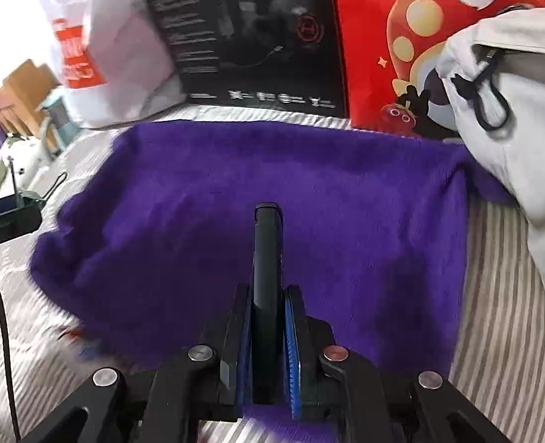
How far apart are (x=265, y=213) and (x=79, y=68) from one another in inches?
13.30

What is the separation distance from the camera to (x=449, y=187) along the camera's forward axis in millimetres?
186

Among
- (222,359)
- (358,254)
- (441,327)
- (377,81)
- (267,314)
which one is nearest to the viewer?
(222,359)

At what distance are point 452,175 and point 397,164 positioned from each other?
45 millimetres

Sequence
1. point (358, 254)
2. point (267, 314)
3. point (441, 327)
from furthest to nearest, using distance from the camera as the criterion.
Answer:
1. point (358, 254)
2. point (441, 327)
3. point (267, 314)

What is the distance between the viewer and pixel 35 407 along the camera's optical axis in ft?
0.578

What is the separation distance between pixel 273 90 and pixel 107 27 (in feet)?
0.678

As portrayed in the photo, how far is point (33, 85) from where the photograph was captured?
24.15 inches

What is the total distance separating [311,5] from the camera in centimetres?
20.9

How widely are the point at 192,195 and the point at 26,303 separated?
0.763 feet

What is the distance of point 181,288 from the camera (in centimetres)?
21.8

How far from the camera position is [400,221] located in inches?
8.12

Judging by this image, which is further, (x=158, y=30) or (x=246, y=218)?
(x=158, y=30)

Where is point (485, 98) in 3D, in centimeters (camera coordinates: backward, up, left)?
(-12.7, 6.6, -11.5)

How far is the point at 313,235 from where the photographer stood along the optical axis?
8.65 inches

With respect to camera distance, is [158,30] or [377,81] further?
[158,30]

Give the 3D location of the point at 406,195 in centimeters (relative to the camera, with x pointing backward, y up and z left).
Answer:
(-21.3, 1.9, -10.0)

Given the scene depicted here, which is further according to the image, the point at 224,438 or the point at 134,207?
the point at 134,207

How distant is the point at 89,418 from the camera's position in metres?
0.046

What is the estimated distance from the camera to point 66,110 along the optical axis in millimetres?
450

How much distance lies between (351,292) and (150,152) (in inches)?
9.79

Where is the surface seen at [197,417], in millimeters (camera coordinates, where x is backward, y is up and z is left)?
(-61, -47, 18)

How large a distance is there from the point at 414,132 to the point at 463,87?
4.17 inches
